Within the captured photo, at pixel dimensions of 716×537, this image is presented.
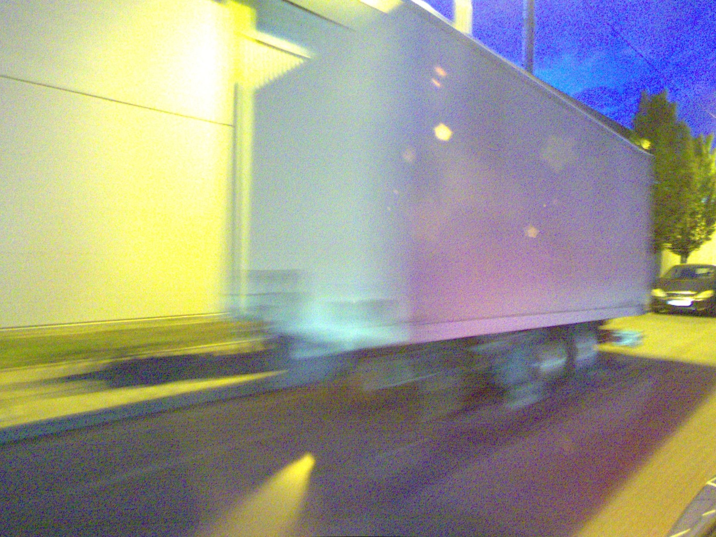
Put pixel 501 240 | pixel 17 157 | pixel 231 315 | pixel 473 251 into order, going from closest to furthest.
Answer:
pixel 473 251, pixel 501 240, pixel 231 315, pixel 17 157

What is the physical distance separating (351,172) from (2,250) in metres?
6.51

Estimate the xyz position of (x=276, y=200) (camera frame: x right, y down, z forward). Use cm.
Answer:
(-79, -63, 429)

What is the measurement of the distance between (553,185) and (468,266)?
6.01 feet

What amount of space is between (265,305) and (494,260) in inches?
84.0

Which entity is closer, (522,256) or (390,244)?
(390,244)

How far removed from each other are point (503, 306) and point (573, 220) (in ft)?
5.94

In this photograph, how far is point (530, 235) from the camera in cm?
454

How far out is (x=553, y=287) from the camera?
15.9ft

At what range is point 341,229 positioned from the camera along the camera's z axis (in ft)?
11.6

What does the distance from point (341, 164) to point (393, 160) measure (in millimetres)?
523

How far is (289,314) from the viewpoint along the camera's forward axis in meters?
4.01

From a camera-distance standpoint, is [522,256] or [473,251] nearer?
[473,251]

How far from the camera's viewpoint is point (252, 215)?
182 inches

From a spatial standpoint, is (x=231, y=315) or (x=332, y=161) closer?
(x=332, y=161)

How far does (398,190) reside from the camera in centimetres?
329

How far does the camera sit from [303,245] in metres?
3.92

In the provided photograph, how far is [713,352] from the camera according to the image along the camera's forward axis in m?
7.34

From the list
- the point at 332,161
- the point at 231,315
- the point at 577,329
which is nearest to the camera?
the point at 332,161

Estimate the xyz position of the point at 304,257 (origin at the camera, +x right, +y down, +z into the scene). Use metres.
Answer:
(-0.47, -0.09, 3.91)

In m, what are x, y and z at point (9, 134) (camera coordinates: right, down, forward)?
(-5.43, -2.00, 6.97)

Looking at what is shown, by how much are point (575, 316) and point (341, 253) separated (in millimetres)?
3231

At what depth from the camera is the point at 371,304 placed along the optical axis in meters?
3.24
